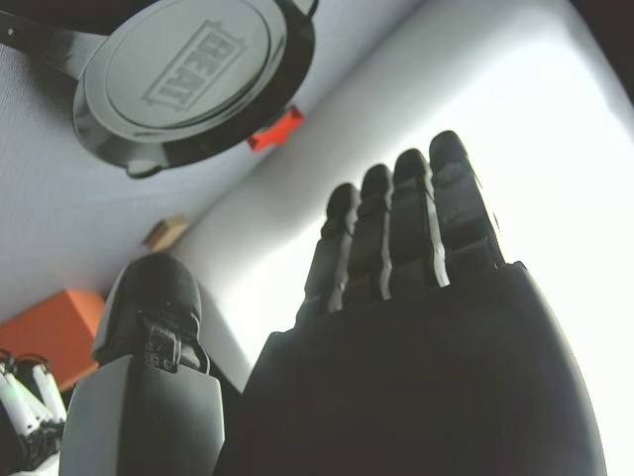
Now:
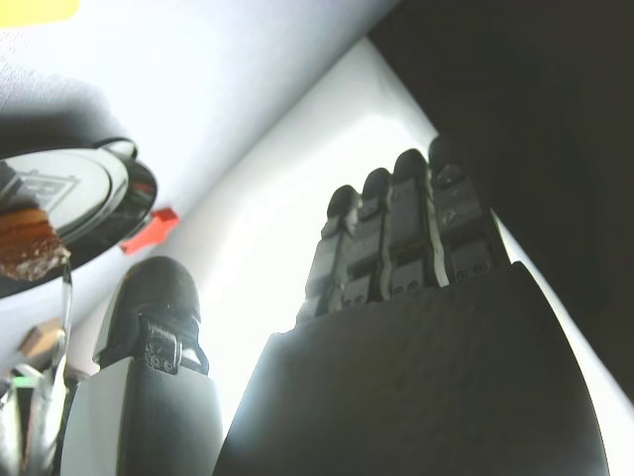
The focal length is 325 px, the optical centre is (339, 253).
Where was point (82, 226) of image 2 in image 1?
[230, 108]
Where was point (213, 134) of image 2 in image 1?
[357, 16]
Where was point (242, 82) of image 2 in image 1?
out of view
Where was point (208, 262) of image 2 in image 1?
[316, 173]
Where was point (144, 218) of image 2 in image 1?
[284, 106]
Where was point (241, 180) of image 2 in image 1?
[361, 83]
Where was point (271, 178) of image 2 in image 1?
[394, 80]
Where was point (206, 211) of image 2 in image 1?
[321, 118]
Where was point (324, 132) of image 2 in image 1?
[461, 26]
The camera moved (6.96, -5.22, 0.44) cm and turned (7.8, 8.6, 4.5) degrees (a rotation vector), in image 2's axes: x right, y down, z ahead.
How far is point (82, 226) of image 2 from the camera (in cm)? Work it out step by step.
Match in image 1: (230, 108)
Lens distortion: small
Corrected for the turn = (230, 108) rotated by (-7.8, -8.6, -4.5) degrees = (170, 162)
Disparity in x = 170 - 82 = 88 px
Pixels from centre = 170 - 339 = -169 px
Depth = (focal length * move right - pixels from centre * move ahead) / disparity = (325 * 6.96 - (-169) * 0.44) / 88 = (2262 - (-74.36)) / 88 = 2336.36 / 88 = 26.5 cm
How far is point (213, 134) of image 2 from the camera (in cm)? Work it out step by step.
Match in image 1: (357, 16)
Lens distortion: small
Corrected for the turn = (357, 16) rotated by (-7.8, -8.6, -4.5) degrees = (293, 78)
Disparity in x = 293 - 213 = 80 px
Pixels from centre = 293 - 339 = -46 px
Depth = (focal length * move right - pixels from centre * move ahead) / disparity = (325 * 6.96 - (-46) * 0.44) / 80 = (2262 - (-20.24)) / 80 = 2282.24 / 80 = 28.5 cm
